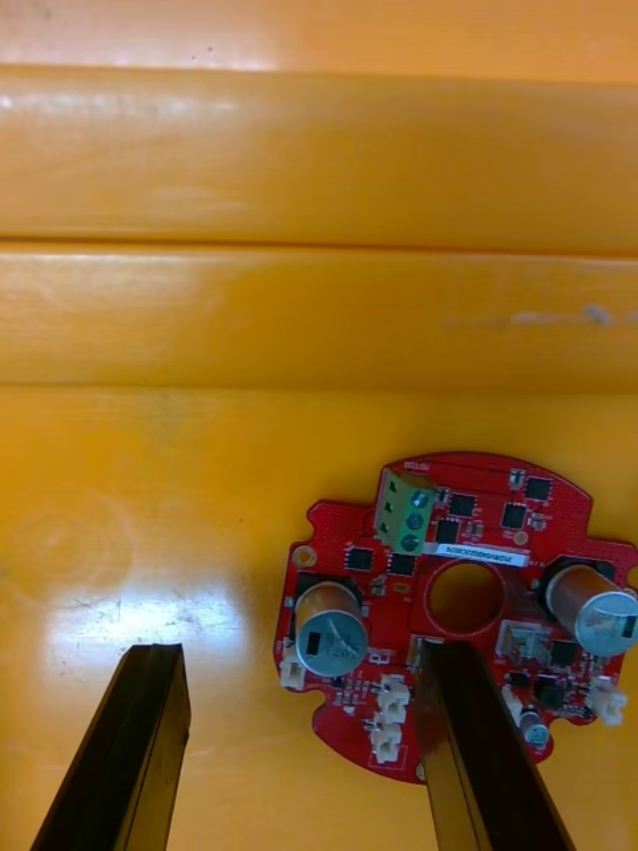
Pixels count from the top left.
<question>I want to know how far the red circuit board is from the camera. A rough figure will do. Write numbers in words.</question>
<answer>Thirteen centimetres</answer>
